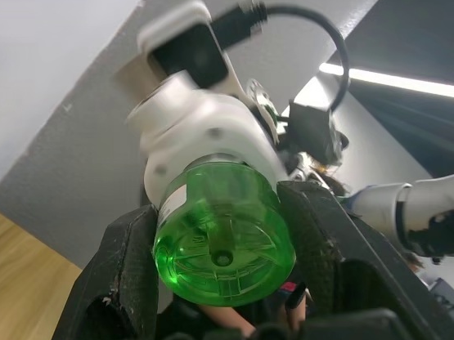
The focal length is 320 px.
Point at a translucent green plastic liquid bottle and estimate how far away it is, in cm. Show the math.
Location: (223, 234)
Endpoints: (194, 166), (241, 305)
Size in pixels = √((241 − 194)² + (305 − 166)²) = 147 px
True size ≈ 4.8 cm
Distance = focal length × true size ÷ size in pixels = 320 × 4.8 ÷ 147 = 10.4 cm
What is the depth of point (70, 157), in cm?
66.7
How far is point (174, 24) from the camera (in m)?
0.173
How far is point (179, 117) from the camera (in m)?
0.133
